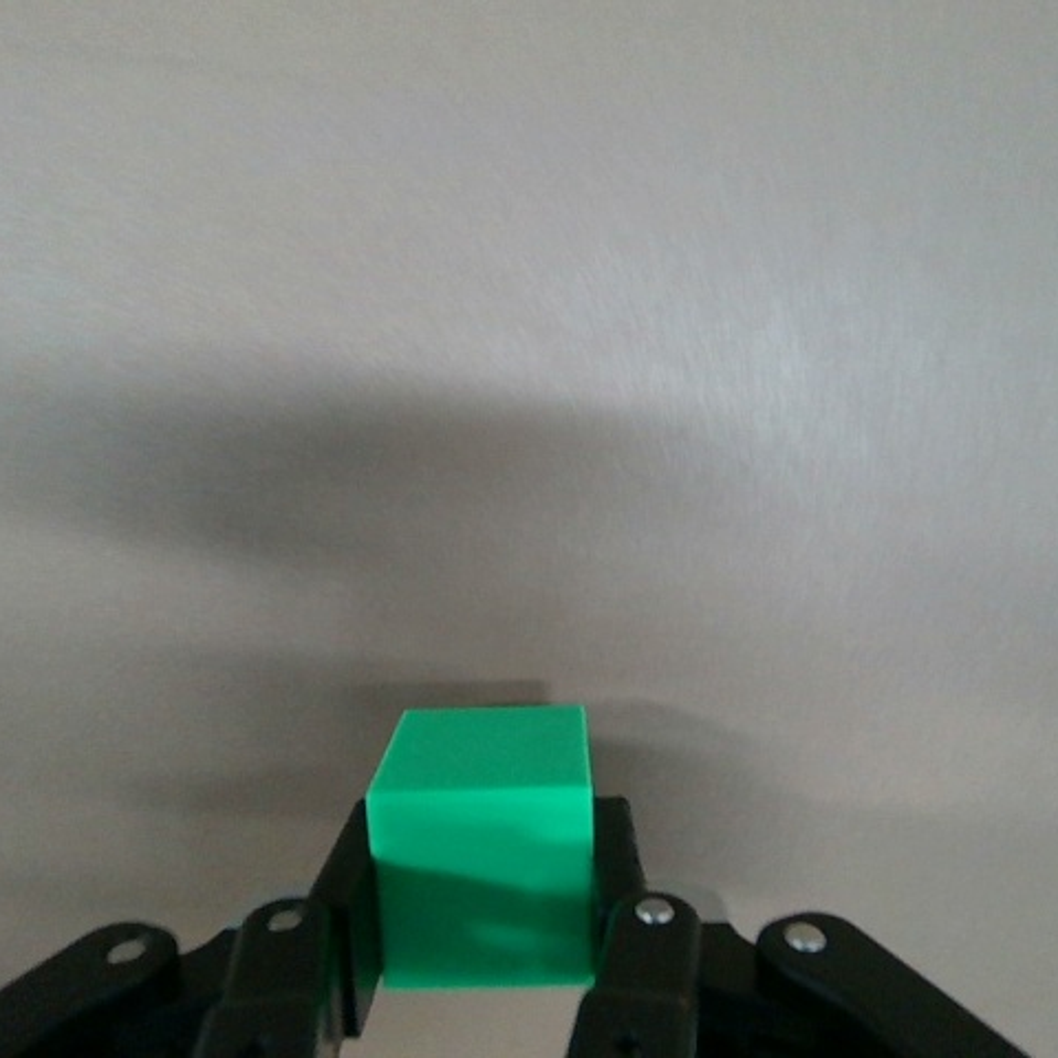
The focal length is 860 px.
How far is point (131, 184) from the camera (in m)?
0.162
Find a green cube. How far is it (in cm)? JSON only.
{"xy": [481, 792], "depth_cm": 12.7}
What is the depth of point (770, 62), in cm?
15.7
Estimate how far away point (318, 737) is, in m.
0.178
